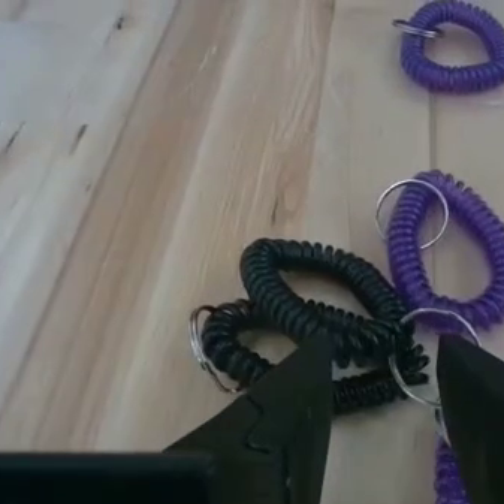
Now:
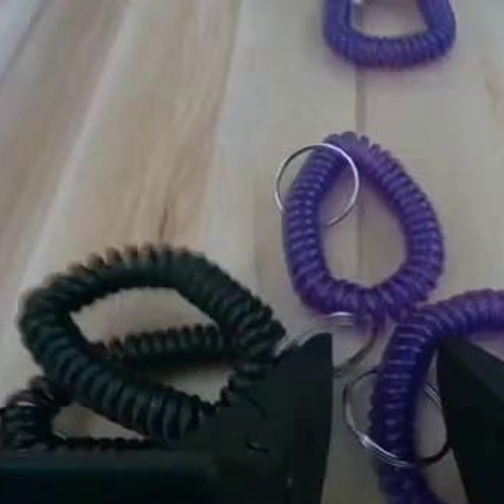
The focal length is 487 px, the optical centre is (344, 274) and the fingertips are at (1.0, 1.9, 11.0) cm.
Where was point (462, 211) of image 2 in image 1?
out of view
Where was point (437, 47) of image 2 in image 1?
[499, 77]
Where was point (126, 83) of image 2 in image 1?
[238, 98]
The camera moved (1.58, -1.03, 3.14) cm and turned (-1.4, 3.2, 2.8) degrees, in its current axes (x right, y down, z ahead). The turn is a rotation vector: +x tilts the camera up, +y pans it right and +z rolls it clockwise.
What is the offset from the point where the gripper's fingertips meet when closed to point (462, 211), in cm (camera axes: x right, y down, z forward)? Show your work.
Same point in image 1: out of view, so can't triangulate
Depth by eye ≈ 13.5 cm
Right of the camera = (x - centre x) × depth / focal length = (462 - 344) × 13.5 / 487 = 3.3 cm
Down from the camera = (y - centre y) × depth / focal length = (211 - 274) × 13.5 / 487 = -1.7 cm
From the fingertips = (right, down, depth) - fingertips = (3.3, -1.7, 13.5) - (1.0, 1.9, 11.0) = (2.3, -3.6, 2.5) cm
Between the fingers? no
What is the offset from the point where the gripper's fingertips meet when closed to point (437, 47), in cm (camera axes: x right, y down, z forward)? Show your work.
Same point in image 1: (499, 77)
Lens distortion: small, but the point shifts too little to triangulate reliably
Depth by eye ≈ 16.2 cm
Right of the camera = (x - centre x) × depth / focal length = (437 - 344) × 16.2 / 487 = 3.1 cm
Down from the camera = (y - centre y) × depth / focal length = (47 - 274) × 16.2 / 487 = -7.6 cm
From the fingertips = (right, down, depth) - fingertips = (3.1, -7.6, 16.2) - (1.0, 1.9, 11.0) = (2.1, -9.5, 5.2) cm
Between the fingers? no
